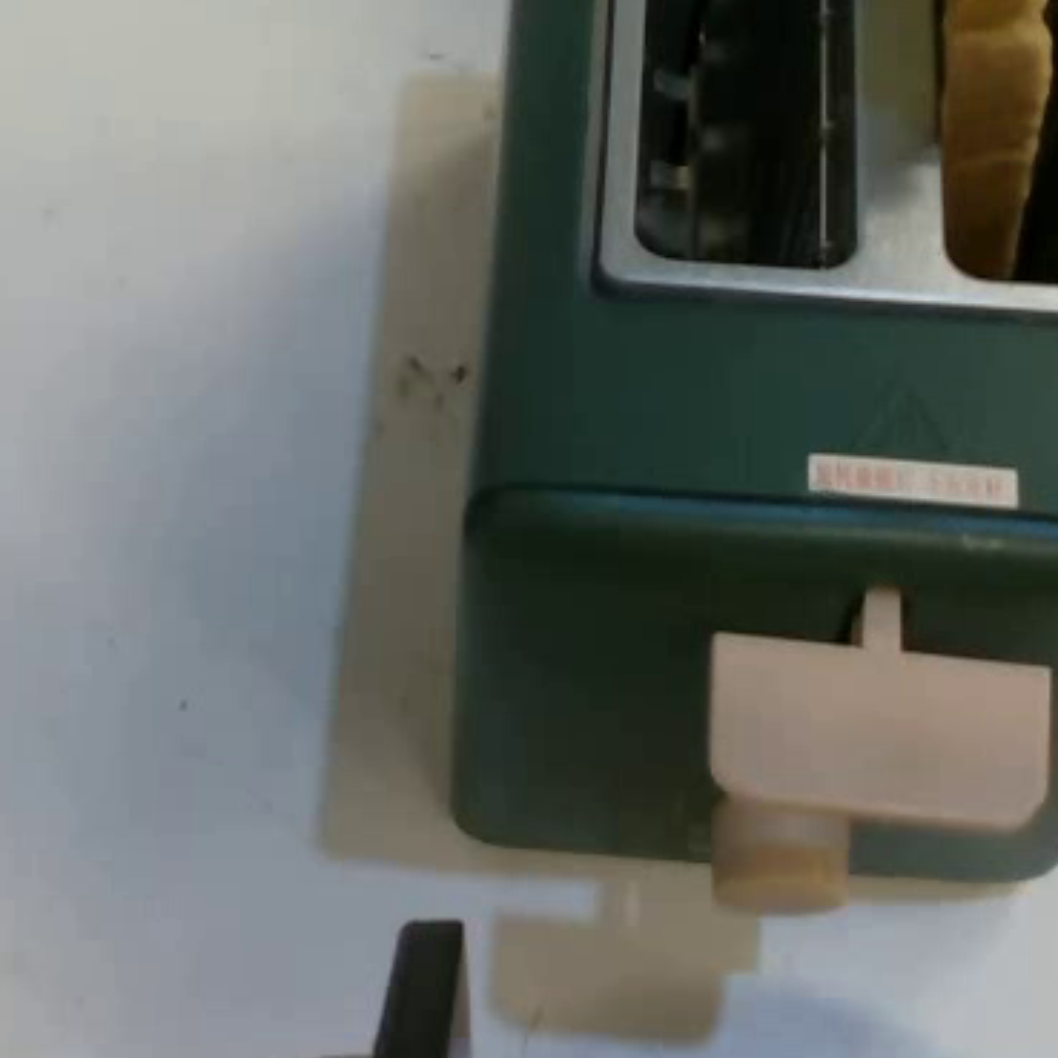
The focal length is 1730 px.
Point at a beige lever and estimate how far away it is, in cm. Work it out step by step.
Position in the image: (875, 729)
Edge pixels: (712, 756), (1047, 742)
Size in the image = sqrt((1047 - 712)^2 + (756 - 742)^2) = 335 px
Actual size: about 4.8 cm
Distance from the camera = focal length * actual size / size in the image = 1730 * 4.8 / 335 = 24.8 cm
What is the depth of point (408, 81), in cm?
48.5
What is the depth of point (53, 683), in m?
0.409
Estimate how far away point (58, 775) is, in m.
0.400
